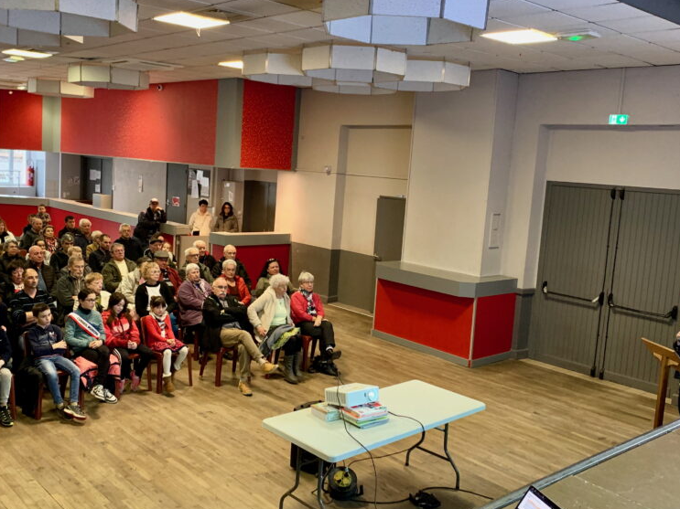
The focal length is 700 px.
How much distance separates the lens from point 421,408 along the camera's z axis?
4882mm

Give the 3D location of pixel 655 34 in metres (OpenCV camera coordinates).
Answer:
(2.57, -1.80, 5.80)

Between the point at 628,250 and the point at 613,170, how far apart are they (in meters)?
0.94

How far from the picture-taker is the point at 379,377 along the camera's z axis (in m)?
7.91

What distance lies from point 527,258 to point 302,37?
410 centimetres

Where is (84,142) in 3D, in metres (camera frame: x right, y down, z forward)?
(-5.48, -2.41, 14.77)

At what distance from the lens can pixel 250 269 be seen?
37.5ft

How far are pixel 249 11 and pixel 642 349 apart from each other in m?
5.68

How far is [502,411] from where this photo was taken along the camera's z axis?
7.10m

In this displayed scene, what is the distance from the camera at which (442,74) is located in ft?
23.2

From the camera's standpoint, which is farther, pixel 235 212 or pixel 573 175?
pixel 235 212

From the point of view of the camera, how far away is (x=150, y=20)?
6473 mm

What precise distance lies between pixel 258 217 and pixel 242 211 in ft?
0.99

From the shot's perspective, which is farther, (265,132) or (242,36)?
(265,132)

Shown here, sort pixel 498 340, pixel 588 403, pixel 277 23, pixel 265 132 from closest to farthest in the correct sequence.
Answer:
pixel 277 23 < pixel 588 403 < pixel 498 340 < pixel 265 132

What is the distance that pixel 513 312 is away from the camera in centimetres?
907

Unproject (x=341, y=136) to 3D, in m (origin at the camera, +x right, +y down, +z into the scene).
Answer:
(0.03, -1.87, 11.09)

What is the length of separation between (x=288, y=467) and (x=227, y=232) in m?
6.48

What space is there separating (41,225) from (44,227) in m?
0.11

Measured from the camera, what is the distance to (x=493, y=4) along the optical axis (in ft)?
16.5

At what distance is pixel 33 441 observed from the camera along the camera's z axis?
5521 mm

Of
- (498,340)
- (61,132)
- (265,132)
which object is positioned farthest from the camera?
(61,132)

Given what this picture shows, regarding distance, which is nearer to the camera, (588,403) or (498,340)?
(588,403)
